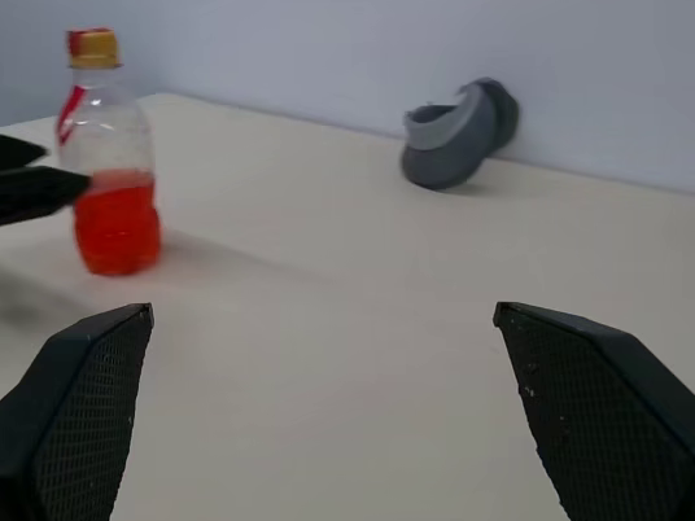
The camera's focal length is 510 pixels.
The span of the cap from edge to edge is 1.1 inches.
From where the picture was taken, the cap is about 11.8 inches away.
